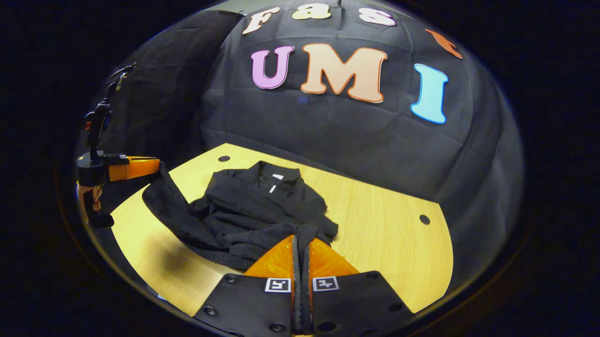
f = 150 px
What's the distance from my viewpoint to pixel column 249, row 97? -> 71.4 centimeters.
Give me the depth of pixel column 310, row 141. -> 70.6 centimeters.
please estimate depth for pixel column 413, row 155 -> 50.0 centimeters.
